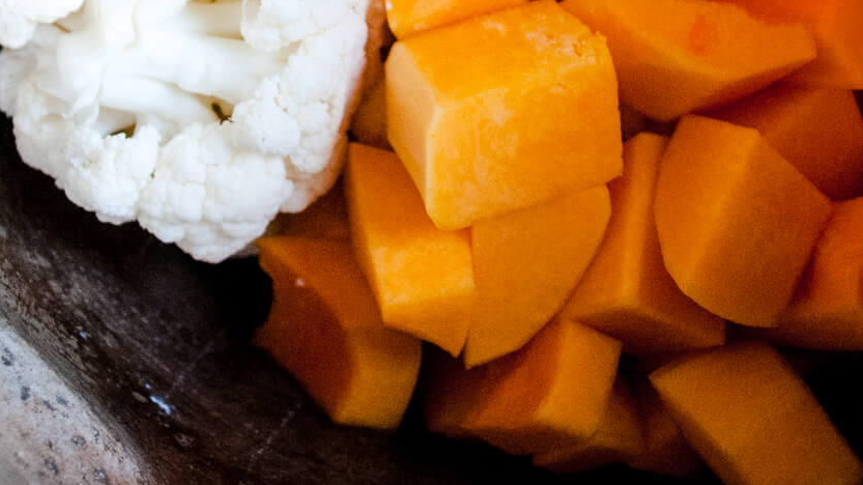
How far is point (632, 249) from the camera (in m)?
0.36
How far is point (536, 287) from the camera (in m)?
0.36
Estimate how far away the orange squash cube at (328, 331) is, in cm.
37.0
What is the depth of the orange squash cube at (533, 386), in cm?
36.3
